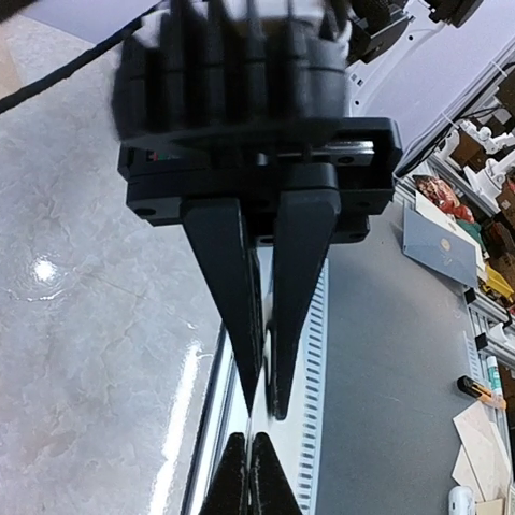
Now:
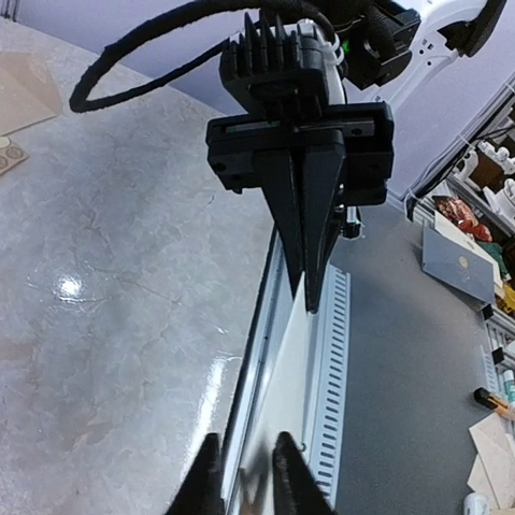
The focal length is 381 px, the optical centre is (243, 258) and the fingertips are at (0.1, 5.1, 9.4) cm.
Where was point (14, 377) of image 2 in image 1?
out of view
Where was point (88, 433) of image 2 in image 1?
[51, 445]
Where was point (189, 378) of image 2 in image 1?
[157, 380]
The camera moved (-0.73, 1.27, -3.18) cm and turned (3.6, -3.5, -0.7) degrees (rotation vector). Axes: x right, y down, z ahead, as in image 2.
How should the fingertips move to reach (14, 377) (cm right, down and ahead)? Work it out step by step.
In image 1: out of view, so can't triangulate
Depth ~ 27.2 cm
Right of the camera ~ -19.4 cm
Down from the camera ~ 10.1 cm
From the fingertips = (right, down, depth) - fingertips = (-19.4, 10.1, 27.2) - (0.1, 5.1, 9.4) = (-19.5, 5.0, 17.8) cm
Between the fingers? no
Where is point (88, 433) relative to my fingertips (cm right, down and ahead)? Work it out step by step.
In image 1: (51, 445)
Lens distortion: too large to triangulate
Depth ~ 27.7 cm
Right of the camera ~ -12.9 cm
Down from the camera ~ 14.6 cm
From the fingertips = (right, down, depth) - fingertips = (-12.9, 14.6, 27.7) - (0.1, 5.1, 9.4) = (-13.0, 9.5, 18.3) cm
Between the fingers? no
